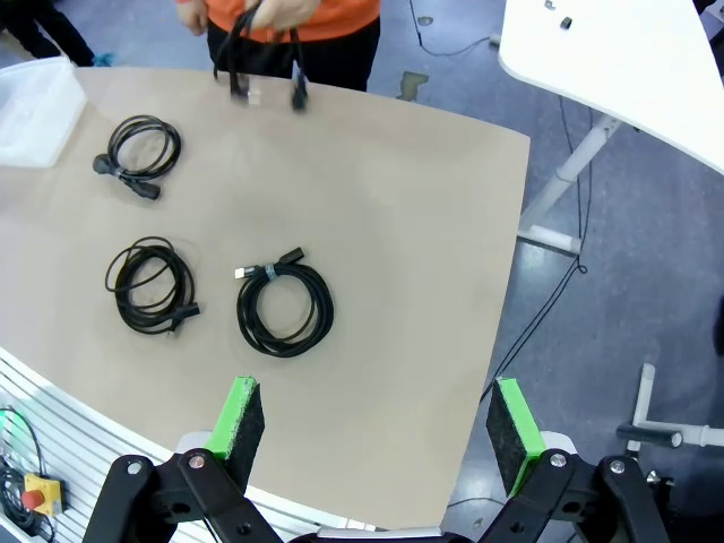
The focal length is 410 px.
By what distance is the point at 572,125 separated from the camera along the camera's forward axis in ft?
5.208

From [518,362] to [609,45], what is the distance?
1070 millimetres

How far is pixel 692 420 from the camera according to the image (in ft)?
4.161

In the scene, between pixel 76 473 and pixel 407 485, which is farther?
pixel 76 473

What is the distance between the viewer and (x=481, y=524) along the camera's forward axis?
1.275 meters

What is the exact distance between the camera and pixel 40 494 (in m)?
0.538

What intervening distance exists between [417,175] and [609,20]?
664 mm

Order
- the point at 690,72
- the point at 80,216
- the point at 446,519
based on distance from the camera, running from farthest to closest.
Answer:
the point at 446,519
the point at 690,72
the point at 80,216

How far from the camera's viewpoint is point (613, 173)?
152.6cm

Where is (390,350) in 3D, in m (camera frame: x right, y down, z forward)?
(0.034, 0.086, 0.516)

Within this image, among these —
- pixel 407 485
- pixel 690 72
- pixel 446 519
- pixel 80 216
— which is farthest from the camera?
pixel 446 519

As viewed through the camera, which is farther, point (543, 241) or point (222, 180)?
point (543, 241)

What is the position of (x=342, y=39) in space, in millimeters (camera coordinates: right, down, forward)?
(-46, -501, 747)

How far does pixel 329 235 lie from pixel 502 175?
0.268 meters

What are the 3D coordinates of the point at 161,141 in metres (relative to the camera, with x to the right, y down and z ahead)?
(-0.341, -0.235, 0.606)

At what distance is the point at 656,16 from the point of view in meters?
0.694

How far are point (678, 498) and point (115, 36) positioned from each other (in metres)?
3.861

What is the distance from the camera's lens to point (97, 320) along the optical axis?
1.754ft

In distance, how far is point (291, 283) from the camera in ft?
1.770

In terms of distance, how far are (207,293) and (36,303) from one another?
1.141 ft

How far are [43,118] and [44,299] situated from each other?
1.056 ft

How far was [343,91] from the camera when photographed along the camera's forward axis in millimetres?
612

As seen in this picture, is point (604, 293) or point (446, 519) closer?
point (446, 519)
